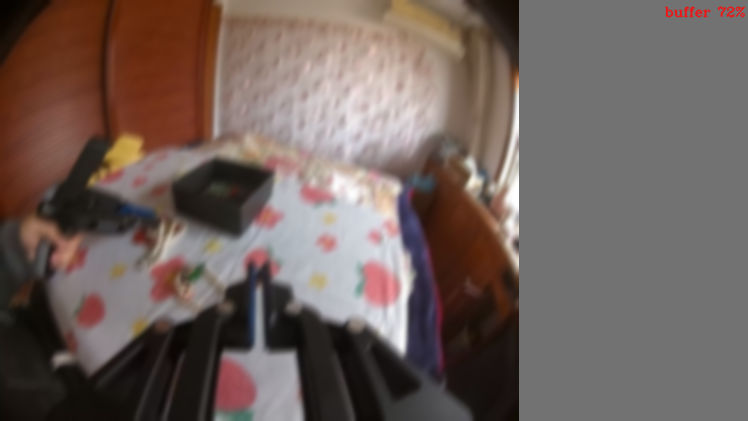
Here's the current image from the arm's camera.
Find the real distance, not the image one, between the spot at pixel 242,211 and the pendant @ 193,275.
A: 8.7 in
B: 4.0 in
B
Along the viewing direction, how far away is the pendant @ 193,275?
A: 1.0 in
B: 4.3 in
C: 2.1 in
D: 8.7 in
D
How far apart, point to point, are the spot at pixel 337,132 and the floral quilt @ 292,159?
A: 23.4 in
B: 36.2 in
B
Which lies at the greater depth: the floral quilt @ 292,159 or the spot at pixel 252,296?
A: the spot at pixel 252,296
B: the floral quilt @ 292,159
B
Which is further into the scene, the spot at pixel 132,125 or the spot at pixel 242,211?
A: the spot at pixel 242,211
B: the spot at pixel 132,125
B
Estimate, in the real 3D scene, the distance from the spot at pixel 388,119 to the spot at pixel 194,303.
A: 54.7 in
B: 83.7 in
B
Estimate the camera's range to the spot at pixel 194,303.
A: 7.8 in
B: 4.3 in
A
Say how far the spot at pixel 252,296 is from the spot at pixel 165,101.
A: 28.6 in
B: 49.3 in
B
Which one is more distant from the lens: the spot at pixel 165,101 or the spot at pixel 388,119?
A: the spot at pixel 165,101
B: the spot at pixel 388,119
B
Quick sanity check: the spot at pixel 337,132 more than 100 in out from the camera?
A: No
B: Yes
A
